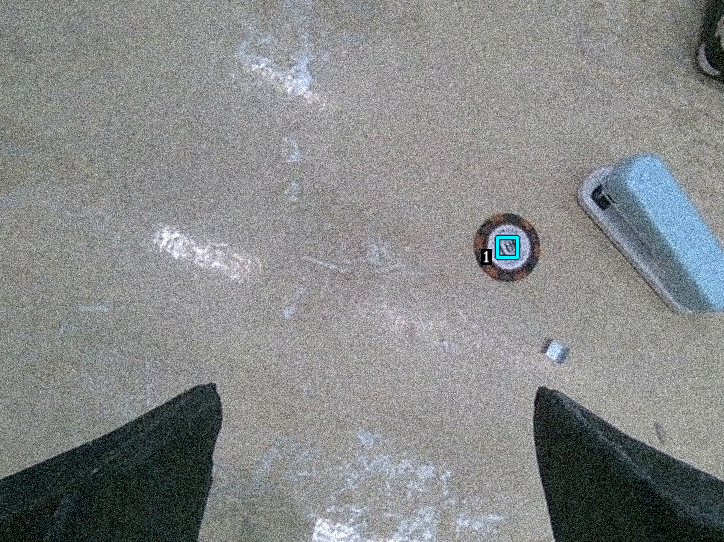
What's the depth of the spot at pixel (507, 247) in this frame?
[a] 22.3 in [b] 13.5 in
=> [b]
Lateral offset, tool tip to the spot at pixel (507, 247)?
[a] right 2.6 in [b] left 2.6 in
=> [a]
